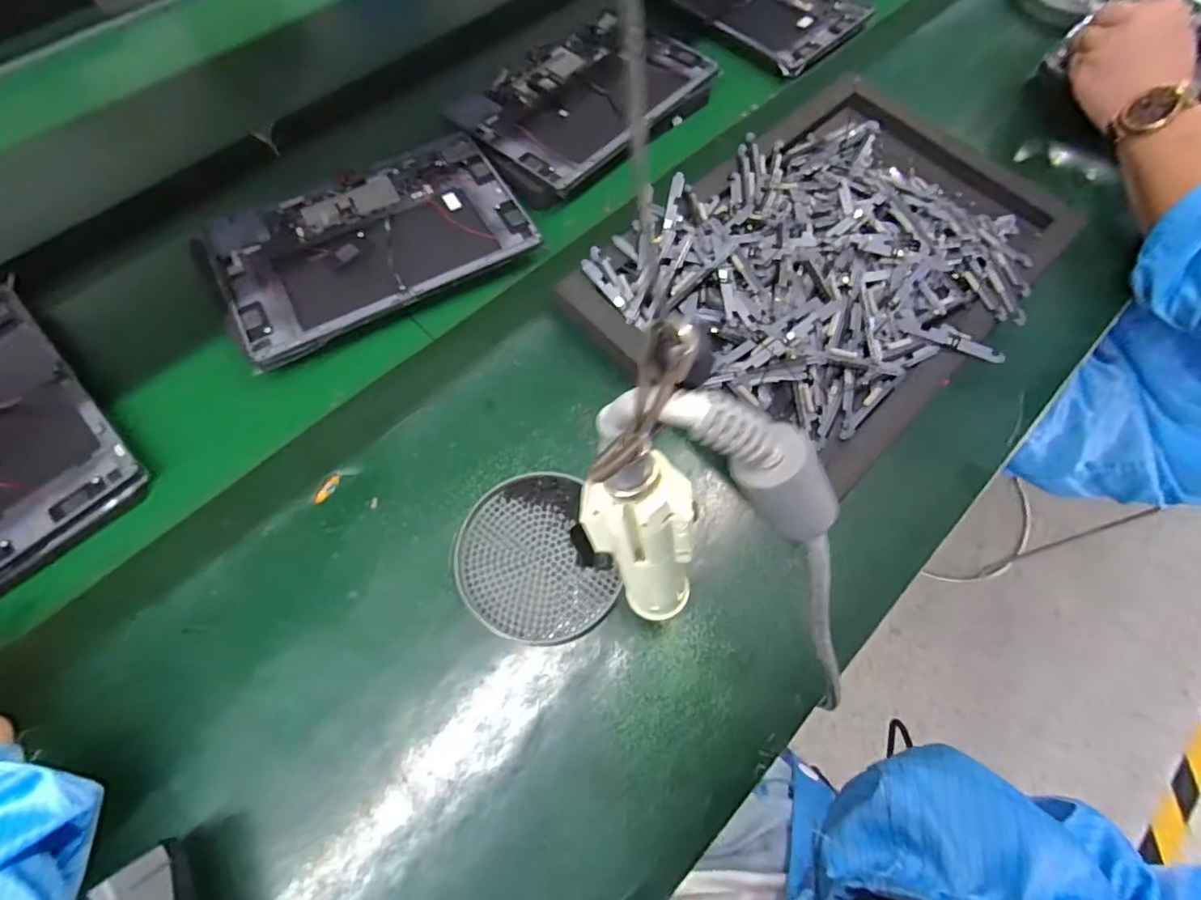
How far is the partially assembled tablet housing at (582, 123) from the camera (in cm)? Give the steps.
Edge pixels: (497, 168), (681, 41)
True size ≈ 23.4 cm
Apparent size = √((681 - 497)² + (168 - 41)²) = 224 px
Focal length ≈ 530 px
Distance from the camera = focal length · true size / apparent size = 530 · 23.4 / 224 = 55.4 cm
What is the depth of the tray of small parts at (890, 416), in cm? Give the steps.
Edge pixels: (891, 97), (629, 369)
True size ≈ 32.2 cm
Apparent size = √((891 - 629)² + (369 - 97)²) = 378 px
Distance from the camera = focal length · true size / apparent size = 530 · 32.2 / 378 = 45.1 cm
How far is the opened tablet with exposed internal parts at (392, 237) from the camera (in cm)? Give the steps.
Edge pixels: (226, 308), (505, 181)
True size ≈ 27.4 cm
Apparent size = √((505 - 226)² + (308 - 181)²) = 307 px
Distance from the camera = focal length · true size / apparent size = 530 · 27.4 / 307 = 47.3 cm
